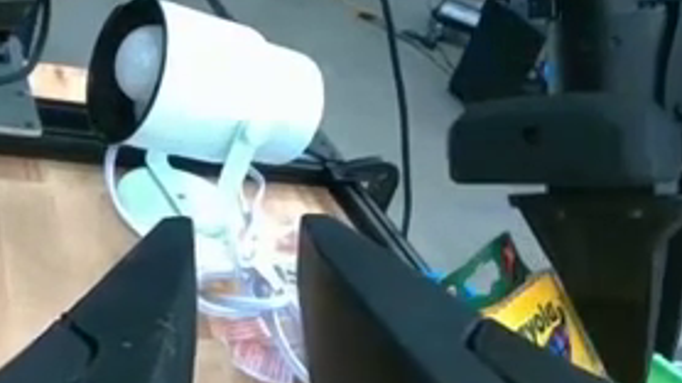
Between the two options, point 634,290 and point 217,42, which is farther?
point 217,42

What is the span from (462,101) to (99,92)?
11.216 ft

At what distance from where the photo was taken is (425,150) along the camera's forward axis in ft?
10.881

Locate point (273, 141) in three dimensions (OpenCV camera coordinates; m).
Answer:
(-0.050, -0.037, 0.582)

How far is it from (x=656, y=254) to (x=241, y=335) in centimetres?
27.9

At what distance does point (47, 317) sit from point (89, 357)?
455 mm

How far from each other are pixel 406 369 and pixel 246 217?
0.562 meters

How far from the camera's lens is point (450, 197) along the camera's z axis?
3.027 meters

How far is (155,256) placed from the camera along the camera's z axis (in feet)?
0.296

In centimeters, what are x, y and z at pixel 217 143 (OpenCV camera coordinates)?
(-8.8, -3.4, 56.0)

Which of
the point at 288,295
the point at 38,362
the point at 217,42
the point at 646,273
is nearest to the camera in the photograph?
the point at 38,362

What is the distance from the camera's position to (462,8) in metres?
4.885

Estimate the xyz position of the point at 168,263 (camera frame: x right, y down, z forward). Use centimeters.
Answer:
(-1.9, 0.8, 8.8)

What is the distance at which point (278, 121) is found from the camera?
57.7 cm

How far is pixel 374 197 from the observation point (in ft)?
2.524

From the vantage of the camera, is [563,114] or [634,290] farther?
[634,290]

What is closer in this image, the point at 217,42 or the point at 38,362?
the point at 38,362

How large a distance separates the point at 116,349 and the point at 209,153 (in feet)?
1.664

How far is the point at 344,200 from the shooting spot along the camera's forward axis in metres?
0.758

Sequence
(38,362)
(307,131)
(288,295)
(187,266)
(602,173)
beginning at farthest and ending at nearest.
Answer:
(307,131) → (288,295) → (602,173) → (187,266) → (38,362)

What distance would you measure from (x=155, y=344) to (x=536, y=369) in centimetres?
3.2

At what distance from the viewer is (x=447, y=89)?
13.045 ft

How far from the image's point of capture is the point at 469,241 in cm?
280.5
